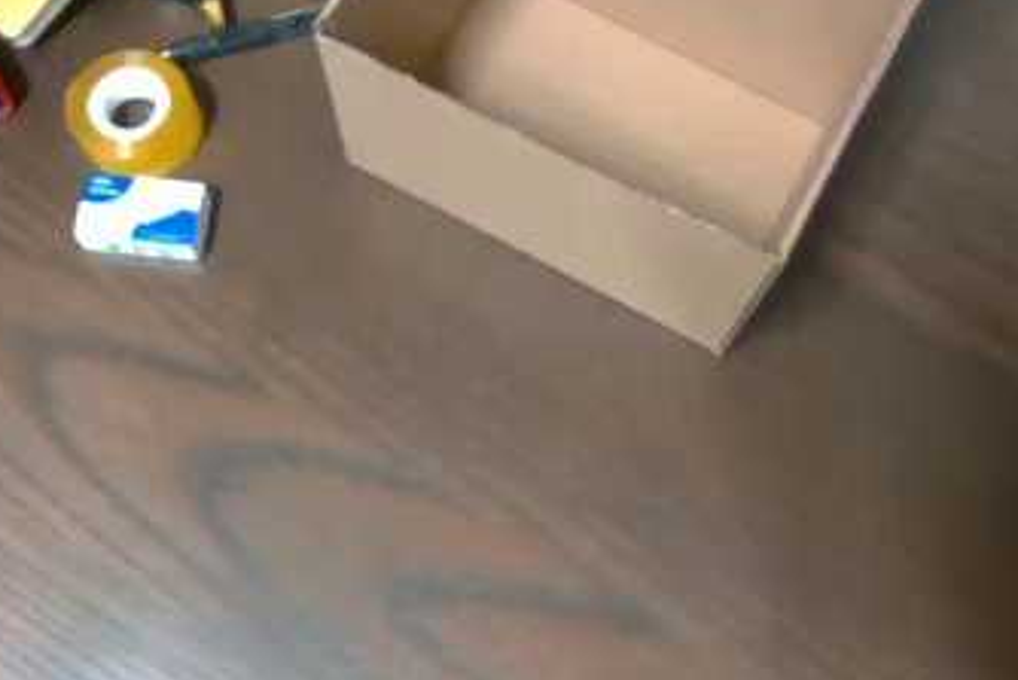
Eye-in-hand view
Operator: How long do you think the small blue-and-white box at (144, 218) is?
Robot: 0.057m.
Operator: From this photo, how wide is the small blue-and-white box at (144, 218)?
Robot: 0.035m.
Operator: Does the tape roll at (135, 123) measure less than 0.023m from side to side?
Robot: No.
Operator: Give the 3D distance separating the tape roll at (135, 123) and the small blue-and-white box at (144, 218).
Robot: 0.054m.
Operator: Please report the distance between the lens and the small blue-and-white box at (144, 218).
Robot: 0.427m.
